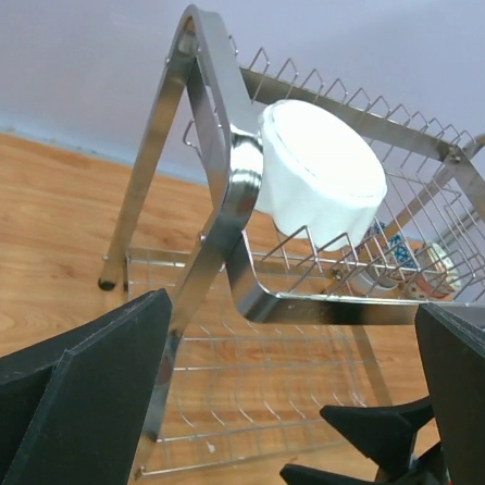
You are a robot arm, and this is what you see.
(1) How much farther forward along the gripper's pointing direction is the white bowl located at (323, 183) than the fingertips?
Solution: about 0.150 meters
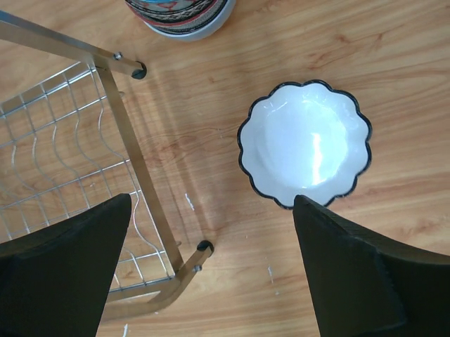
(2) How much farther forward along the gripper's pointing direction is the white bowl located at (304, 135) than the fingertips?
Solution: about 0.158 meters
